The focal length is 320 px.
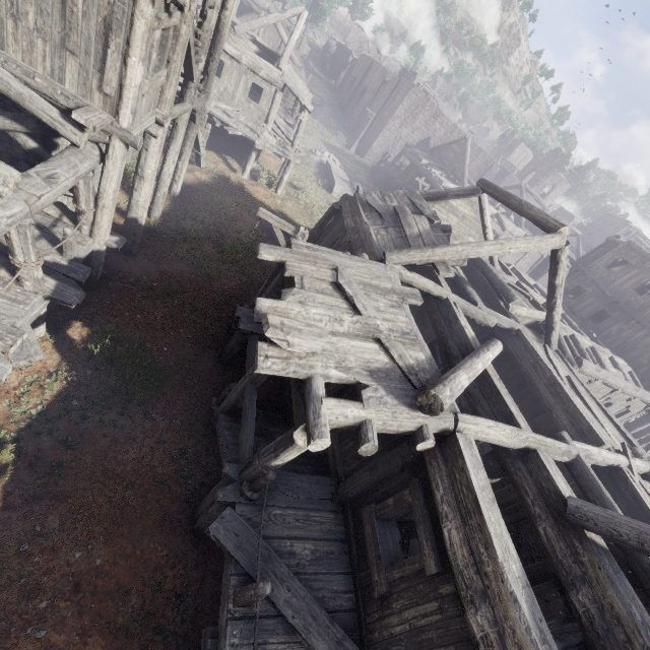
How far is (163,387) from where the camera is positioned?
904cm

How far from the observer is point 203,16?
944cm

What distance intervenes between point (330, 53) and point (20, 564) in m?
83.3

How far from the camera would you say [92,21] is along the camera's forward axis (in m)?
6.22

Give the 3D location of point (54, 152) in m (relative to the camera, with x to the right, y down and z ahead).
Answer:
(-7.83, -4.98, 9.40)

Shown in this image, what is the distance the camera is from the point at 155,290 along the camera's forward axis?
11.2m

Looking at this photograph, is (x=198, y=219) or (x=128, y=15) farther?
(x=198, y=219)

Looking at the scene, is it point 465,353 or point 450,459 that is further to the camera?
point 465,353

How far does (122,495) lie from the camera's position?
708 centimetres

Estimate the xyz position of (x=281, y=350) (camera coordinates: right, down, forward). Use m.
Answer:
(-0.68, 0.41, 5.11)

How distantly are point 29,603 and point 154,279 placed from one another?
28.8ft

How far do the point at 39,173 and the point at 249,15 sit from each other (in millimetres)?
37669

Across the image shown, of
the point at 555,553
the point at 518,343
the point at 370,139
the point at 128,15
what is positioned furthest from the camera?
the point at 370,139

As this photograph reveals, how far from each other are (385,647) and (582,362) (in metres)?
12.0

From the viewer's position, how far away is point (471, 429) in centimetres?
565

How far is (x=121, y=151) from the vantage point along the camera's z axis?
25.2 feet

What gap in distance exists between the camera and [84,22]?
20.4 feet

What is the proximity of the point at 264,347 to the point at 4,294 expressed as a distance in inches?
238

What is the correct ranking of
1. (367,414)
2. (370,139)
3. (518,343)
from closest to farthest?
(367,414)
(518,343)
(370,139)

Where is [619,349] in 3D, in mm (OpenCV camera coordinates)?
(17995, 1523, 19891)

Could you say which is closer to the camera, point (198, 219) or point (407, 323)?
point (407, 323)

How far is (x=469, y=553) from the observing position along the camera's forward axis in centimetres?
452

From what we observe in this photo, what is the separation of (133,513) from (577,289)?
2961 cm
